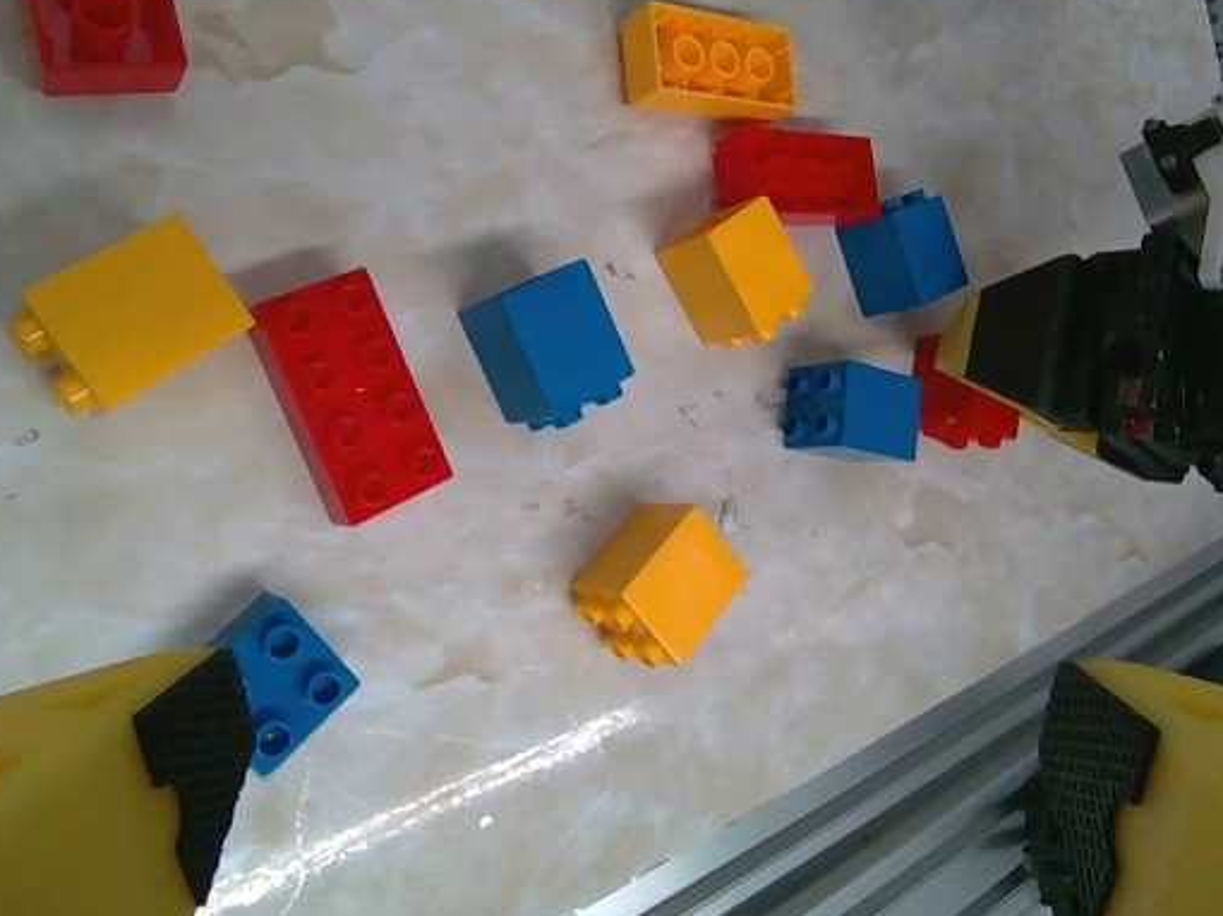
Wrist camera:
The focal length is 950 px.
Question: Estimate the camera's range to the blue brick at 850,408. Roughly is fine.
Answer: 335 millimetres.

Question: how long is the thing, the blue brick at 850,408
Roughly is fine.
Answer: 50 millimetres.

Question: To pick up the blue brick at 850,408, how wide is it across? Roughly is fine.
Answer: 33 millimetres.

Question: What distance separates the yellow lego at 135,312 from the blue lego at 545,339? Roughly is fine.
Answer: 105 millimetres.

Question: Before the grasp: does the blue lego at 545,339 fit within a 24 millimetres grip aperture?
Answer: No.

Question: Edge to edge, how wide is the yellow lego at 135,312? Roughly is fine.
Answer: 38 millimetres.

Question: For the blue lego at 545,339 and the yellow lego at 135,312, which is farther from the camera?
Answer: The blue lego.

